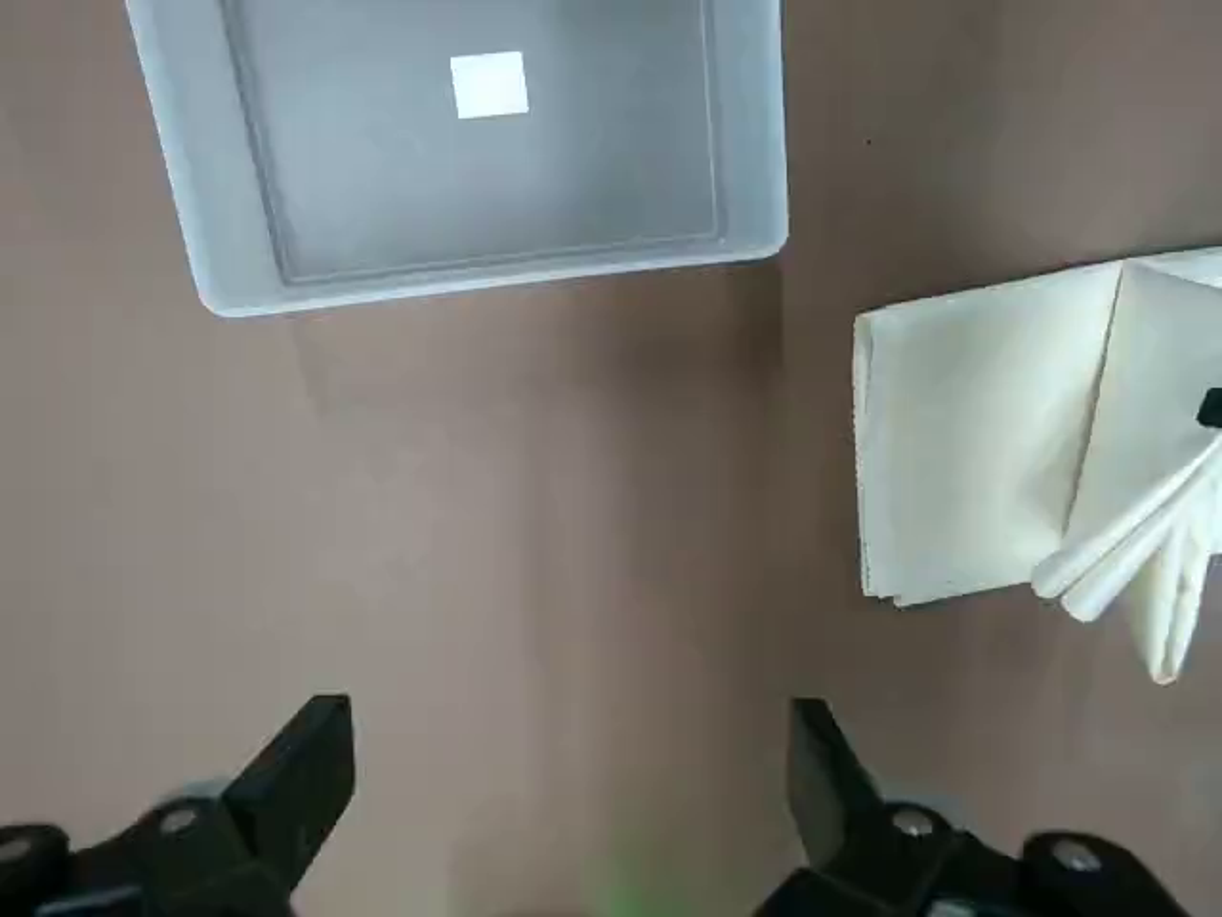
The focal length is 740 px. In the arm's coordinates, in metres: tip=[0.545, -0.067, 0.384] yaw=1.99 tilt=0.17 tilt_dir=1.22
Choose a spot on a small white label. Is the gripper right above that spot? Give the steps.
Small white label: pixel (489, 81)
Where the gripper would land: (542, 408)
Gap right in the image: about -0.027 m
Gap up in the image: about 0.214 m
Image right, in the arm's axes = (cos(yaw), sin(yaw)) = (cos(1.99), sin(1.99)) = (-0.407, 0.913)
Image up, in the arm's axes = (-sin(yaw), cos(yaw)) = (-0.913, -0.407)
Move = gap right * image right + gap up * image up = -0.027 * (-0.407, 0.913) + 0.214 * (-0.913, -0.407) = (-0.184, -0.112) m
Target = tip + move = (0.545, -0.067) + (-0.184, -0.112) = (0.361, -0.179) m
Length of the move = sqrt((-0.184)^2 + (-0.112)^2) = 0.215 m
Lined up (within 0.02 m)? 0.215 >= 0.02, so no
